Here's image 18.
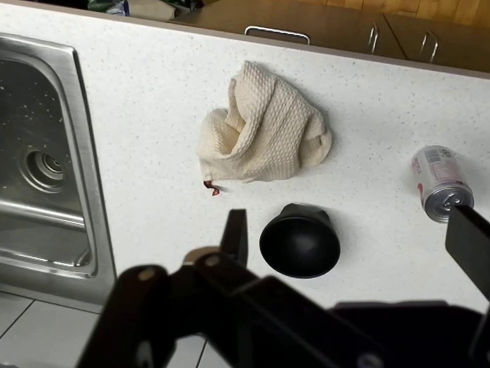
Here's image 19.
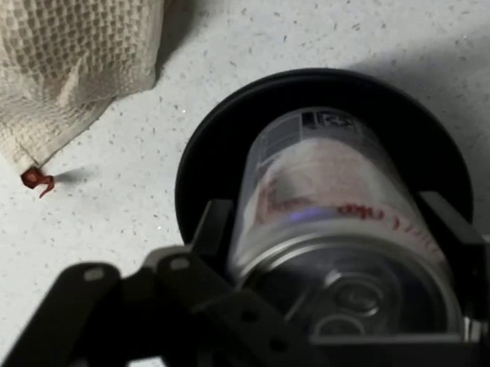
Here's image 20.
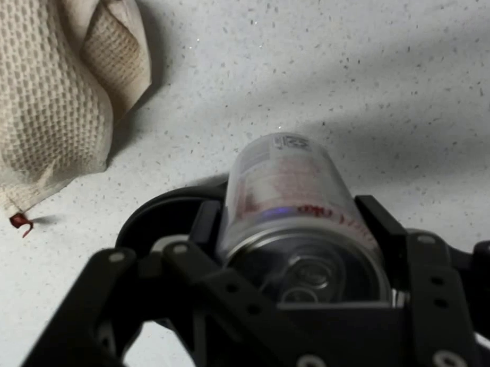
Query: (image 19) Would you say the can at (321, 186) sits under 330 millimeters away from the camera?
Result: yes
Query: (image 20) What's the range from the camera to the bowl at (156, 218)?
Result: 238 millimeters
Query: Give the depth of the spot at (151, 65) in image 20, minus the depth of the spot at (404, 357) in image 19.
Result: 169 millimeters
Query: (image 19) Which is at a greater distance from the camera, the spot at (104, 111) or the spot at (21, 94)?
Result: the spot at (104, 111)
